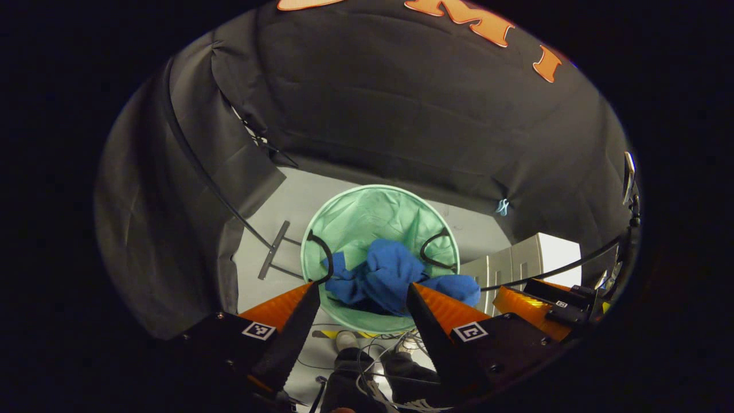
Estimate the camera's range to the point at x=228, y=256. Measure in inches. 26.7in
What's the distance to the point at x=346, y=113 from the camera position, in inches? 25.8in
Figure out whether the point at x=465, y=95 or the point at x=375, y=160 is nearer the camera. the point at x=465, y=95
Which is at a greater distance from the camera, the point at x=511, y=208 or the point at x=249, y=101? the point at x=511, y=208
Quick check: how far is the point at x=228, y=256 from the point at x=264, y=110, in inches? 31.6in
